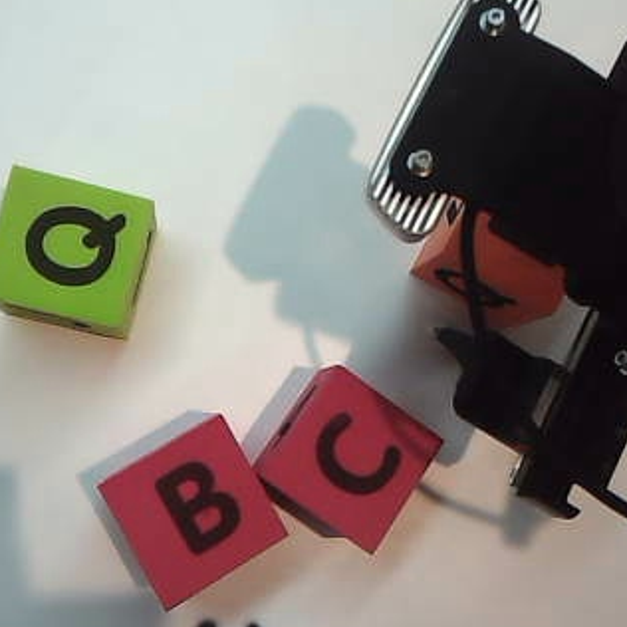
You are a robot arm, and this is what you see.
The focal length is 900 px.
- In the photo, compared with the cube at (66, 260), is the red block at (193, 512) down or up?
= down
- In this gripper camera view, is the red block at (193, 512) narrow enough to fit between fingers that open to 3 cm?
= Nope.
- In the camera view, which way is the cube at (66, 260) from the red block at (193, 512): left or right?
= left
